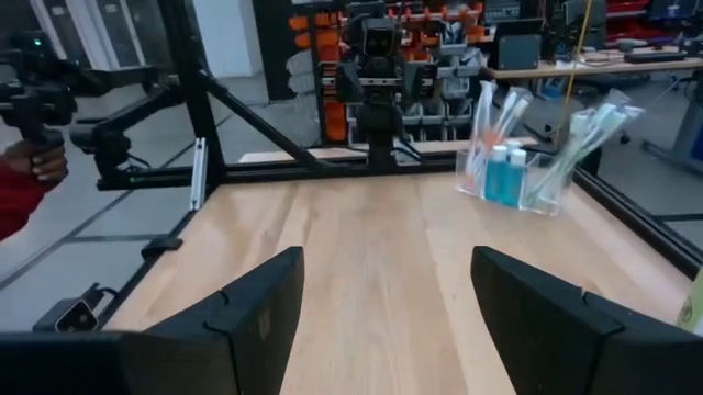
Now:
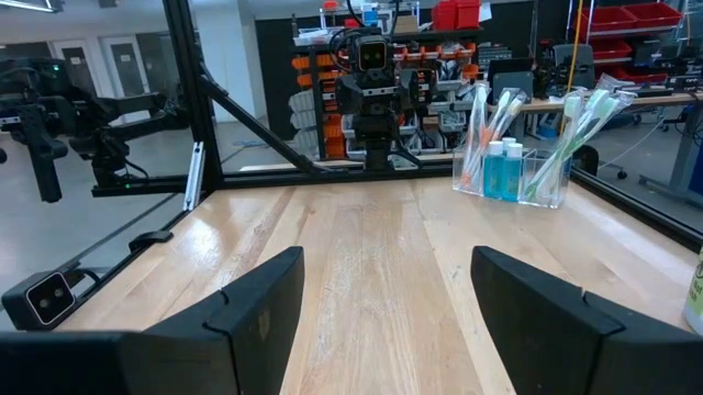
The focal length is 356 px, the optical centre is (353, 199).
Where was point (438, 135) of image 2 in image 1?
[441, 101]
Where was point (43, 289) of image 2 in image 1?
[70, 317]
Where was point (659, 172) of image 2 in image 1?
[663, 137]
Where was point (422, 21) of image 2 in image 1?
out of view
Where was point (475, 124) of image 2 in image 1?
[479, 123]
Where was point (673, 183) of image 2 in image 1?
[676, 149]
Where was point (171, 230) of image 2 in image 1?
[180, 236]
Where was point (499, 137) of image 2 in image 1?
[503, 139]
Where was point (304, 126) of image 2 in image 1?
[303, 90]
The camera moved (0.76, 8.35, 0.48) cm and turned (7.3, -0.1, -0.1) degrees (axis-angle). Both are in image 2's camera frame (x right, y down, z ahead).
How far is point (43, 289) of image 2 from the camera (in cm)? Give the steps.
In image 1: (70, 317)
Lens distortion: small
Without the rotation = (70, 317) rotated by (-7.3, 0.1, 0.1) degrees = (56, 369)
Shift in y = 369 − 289 = 80 px
Pixels from centre = 369 − 199 = 170 px
Depth = (focal length × move down − pixels from centre × move ahead) / shift = (356 × 8.35 − 170 × 0.48) / 80 = (2972.6 − 81.6) / 80 = 2891 / 80 = 36.1 cm
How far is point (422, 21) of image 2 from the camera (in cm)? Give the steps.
In image 1: out of view, so can't triangulate
Depth ≈ 236.9 cm
